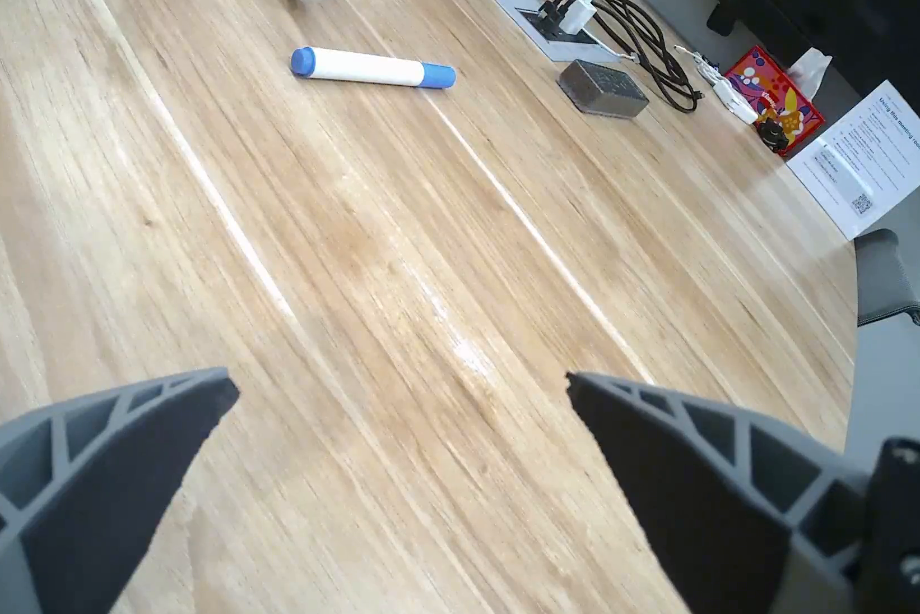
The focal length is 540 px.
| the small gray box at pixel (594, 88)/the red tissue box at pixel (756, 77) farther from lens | red tissue box |
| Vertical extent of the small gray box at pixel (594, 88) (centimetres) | 3 |
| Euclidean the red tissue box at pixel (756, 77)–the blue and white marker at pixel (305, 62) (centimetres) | 118 |
